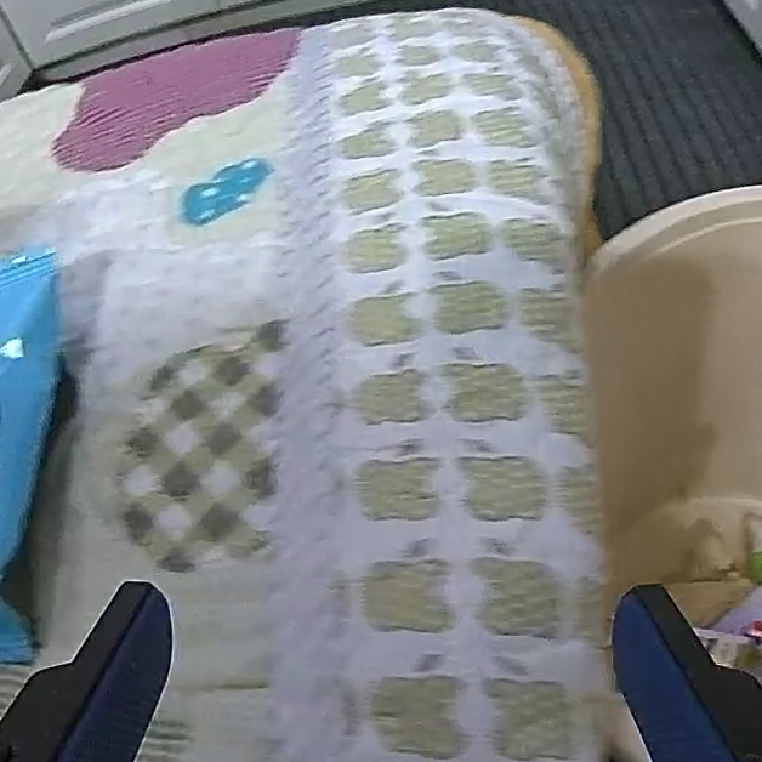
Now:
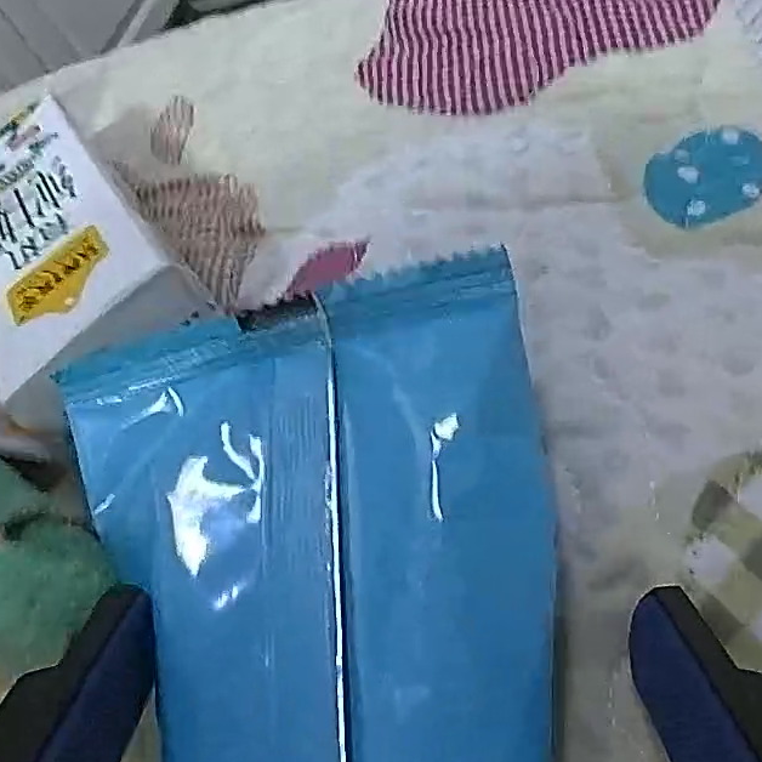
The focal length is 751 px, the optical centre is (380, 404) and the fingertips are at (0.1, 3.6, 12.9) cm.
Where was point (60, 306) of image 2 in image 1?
out of view
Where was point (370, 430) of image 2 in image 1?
out of view
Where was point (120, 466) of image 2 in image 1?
out of view
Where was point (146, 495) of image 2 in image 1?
out of view
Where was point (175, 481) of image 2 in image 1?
out of view
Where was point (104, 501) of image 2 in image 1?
out of view
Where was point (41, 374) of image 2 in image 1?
out of view
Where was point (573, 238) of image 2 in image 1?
[134, 241]
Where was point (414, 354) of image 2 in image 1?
[1, 306]
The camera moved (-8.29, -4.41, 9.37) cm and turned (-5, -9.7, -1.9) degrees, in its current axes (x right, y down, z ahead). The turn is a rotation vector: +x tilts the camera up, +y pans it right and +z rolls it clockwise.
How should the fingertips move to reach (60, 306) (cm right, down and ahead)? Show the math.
In image 1: out of view, so can't triangulate
Depth ≈ 14.7 cm
Right of the camera ≈ -6.8 cm
Down from the camera ≈ -2.1 cm
From the fingertips = (right, down, depth) − fingertips = (-6.8, -2.1, 14.7) − (0.1, 3.6, 12.9) = (-6.9, -5.7, 1.8) cm
Is that point where the fingertips would close? no
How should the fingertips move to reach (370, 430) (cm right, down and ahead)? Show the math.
In image 1: out of view, so can't triangulate
Depth ≈ 11.8 cm
Right of the camera = (x − centre x) × depth / focal length = (370 − 380) × 11.8 / 751 = -0.2 cm
Down from the camera = (y − centre y) × depth / focal length = (430 − 404) × 11.8 / 751 = 0.4 cm
From the fingertips = (right, down, depth) − fingertips = (-0.2, 0.4, 11.8) − (0.1, 3.6, 12.9) = (-0.3, -3.2, -1.1) cm
Is that point where the fingertips would close? no
